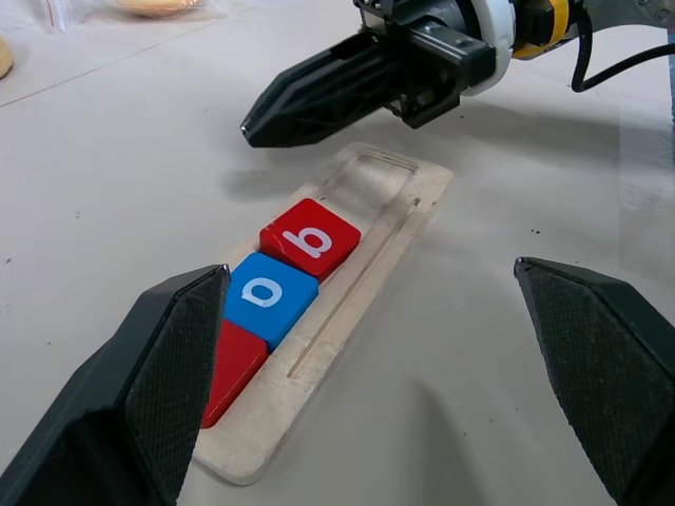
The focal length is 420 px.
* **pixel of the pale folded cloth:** not in frame
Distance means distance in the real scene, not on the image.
* **spatial distance the spot at pixel (147, 480) to the spot at pixel (440, 342):** 111 millimeters
* **larger camera distance the spot at pixel (168, 353) or the spot at pixel (637, 161):** the spot at pixel (637, 161)
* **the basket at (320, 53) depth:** not visible
* **long pale wooden tray position in the image:** (371, 276)
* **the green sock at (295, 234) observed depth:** not in this picture
